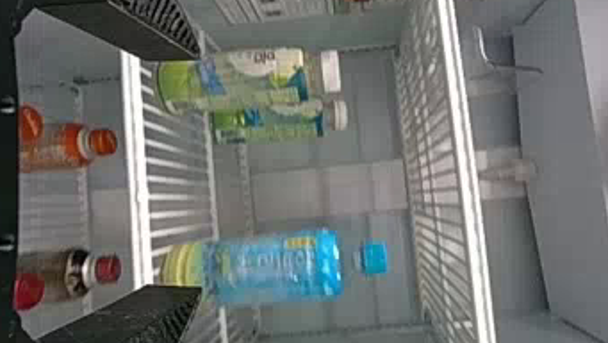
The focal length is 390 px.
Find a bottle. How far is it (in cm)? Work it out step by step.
Position in the image: (68, 147)
Edges: (66, 124), (69, 169)
Size in pixels = sqrt((69 - 66)^2 + (169 - 124)^2) = 45 px
Real size: about 6.0 cm
Distance from the camera = focal length * real size / size in pixels = 390 * 6.0 / 45 = 52.0 cm
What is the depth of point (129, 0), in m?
0.137
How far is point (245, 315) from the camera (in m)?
0.657
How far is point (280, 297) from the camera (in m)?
0.353
